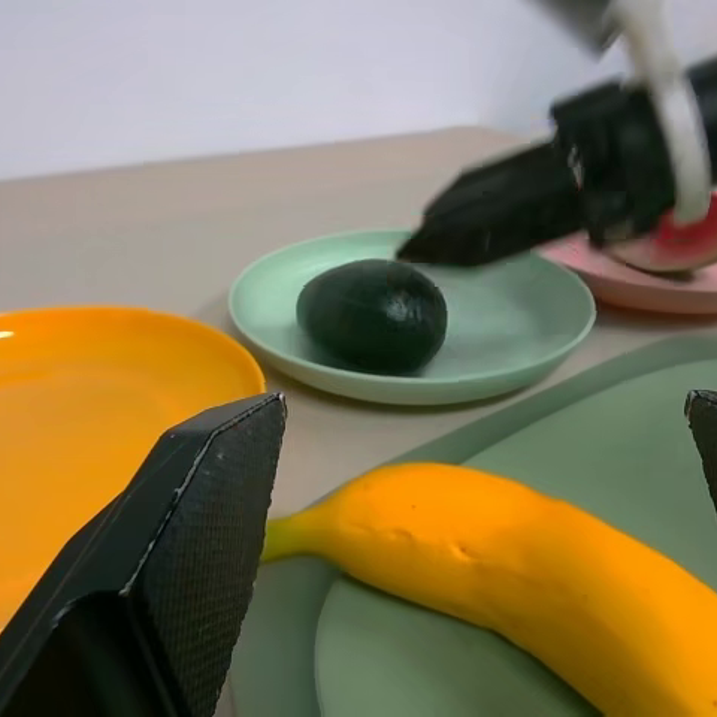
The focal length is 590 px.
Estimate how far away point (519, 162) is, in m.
0.232
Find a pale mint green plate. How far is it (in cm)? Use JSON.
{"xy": [526, 323], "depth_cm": 31.7}
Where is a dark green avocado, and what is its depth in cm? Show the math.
Position in the image: (372, 314)
Edge pixels: (296, 306), (446, 325)
Apparent size = √((446 − 296)² + (325 − 306)²) = 151 px
Physical size ≈ 7.0 cm
Distance from the camera = focal length × physical size / apparent size = 590 × 7.0 / 151 = 27.4 cm
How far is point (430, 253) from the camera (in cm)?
25.4
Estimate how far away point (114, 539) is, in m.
0.060
